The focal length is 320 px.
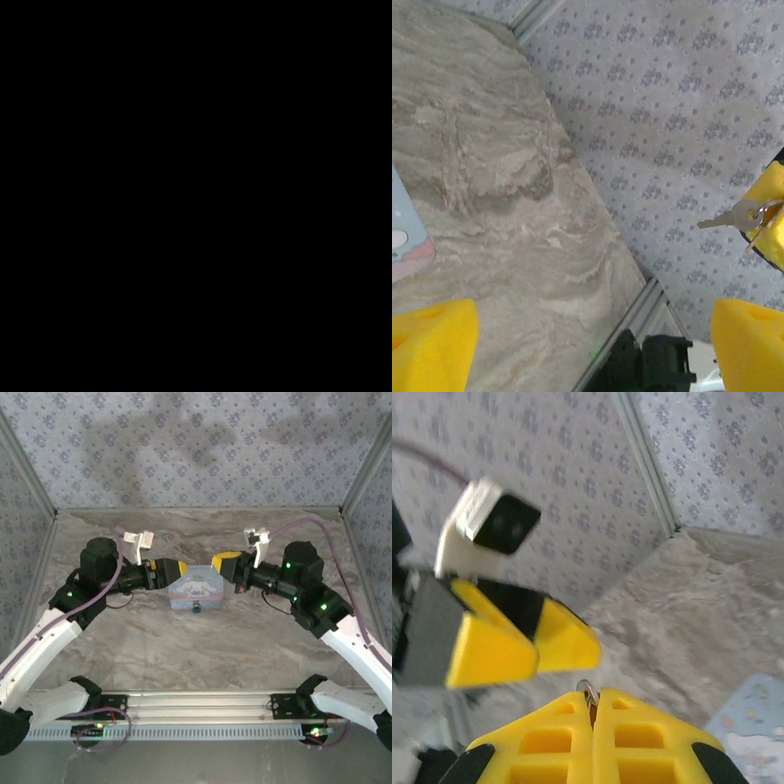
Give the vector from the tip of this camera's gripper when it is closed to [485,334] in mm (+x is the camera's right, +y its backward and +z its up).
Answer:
(-133, -317, -143)

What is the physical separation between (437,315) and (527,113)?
0.657m

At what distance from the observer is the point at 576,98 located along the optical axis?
819 mm

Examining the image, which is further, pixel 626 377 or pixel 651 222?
pixel 651 222

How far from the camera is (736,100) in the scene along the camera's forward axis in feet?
2.133

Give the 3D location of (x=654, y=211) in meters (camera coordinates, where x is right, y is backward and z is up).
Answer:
(0.162, -0.789, -0.037)

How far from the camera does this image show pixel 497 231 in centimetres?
49.5

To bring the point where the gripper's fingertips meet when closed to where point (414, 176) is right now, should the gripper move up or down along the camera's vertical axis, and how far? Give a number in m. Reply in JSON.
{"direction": "up", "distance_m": 0.062}

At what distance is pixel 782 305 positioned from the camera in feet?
2.286

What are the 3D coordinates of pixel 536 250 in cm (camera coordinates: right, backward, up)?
(-8.6, -54.3, -9.2)

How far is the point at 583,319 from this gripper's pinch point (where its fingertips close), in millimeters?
497

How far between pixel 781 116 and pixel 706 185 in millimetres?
197

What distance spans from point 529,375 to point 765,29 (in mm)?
717

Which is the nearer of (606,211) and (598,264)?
(598,264)

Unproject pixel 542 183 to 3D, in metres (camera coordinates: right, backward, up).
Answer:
(-0.089, -0.631, 0.025)

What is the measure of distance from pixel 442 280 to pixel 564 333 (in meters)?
0.217

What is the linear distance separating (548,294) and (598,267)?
159 mm

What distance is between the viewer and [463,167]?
49.8 centimetres

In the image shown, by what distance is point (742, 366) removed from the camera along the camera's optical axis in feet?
0.248

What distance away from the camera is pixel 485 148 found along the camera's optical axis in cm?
55.2

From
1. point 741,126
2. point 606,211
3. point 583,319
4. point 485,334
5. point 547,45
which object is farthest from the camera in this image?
point 547,45

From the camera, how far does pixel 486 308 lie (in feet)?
1.396

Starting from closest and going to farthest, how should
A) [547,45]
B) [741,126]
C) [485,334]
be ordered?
[485,334], [741,126], [547,45]

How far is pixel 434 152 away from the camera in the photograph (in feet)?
1.537

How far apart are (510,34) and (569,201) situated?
1.471 ft

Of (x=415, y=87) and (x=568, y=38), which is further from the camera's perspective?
(x=568, y=38)

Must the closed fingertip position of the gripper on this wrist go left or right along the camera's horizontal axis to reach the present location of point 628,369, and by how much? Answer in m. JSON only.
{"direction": "right", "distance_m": 0.063}
